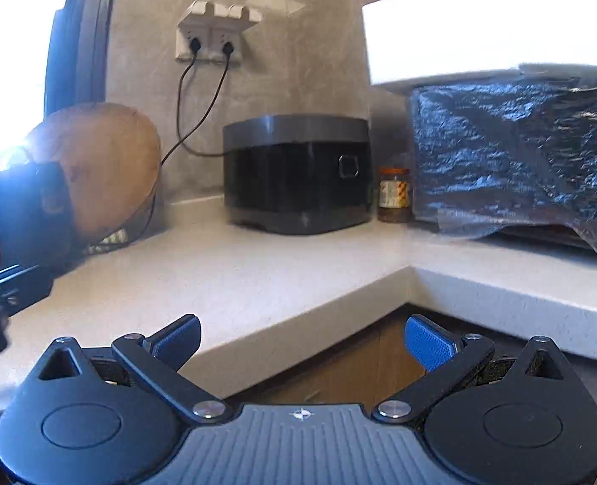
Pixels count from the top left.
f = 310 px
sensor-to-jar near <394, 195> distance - 62.4 cm
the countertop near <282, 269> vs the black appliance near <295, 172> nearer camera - the countertop
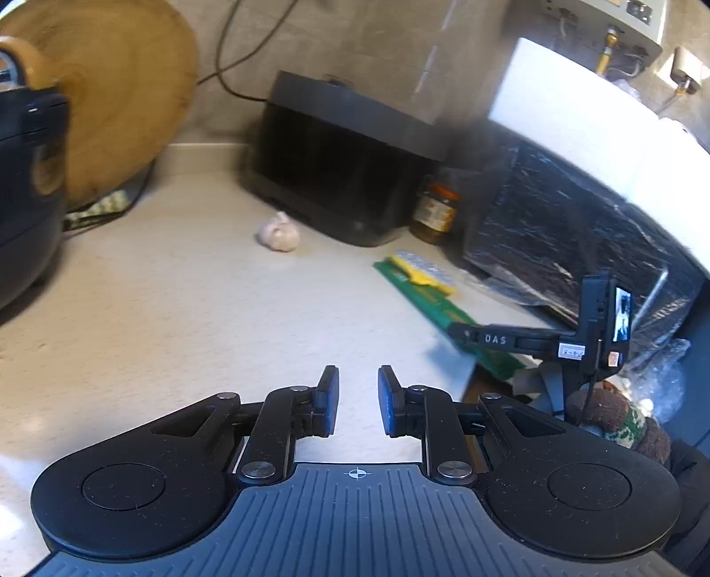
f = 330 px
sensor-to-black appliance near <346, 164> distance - 45.4 cm
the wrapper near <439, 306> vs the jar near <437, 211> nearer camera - the wrapper
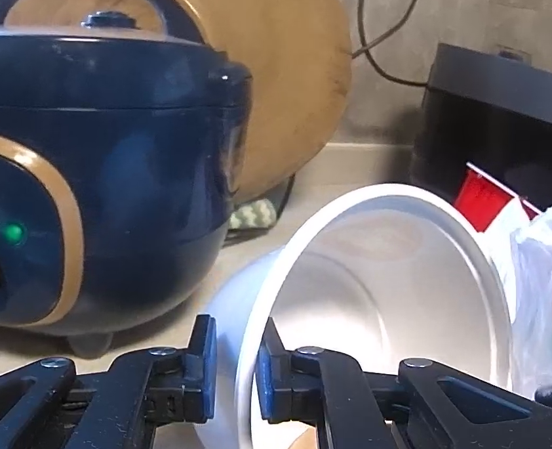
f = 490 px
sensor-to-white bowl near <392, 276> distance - 20.0 cm
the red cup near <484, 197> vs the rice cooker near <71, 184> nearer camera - the rice cooker
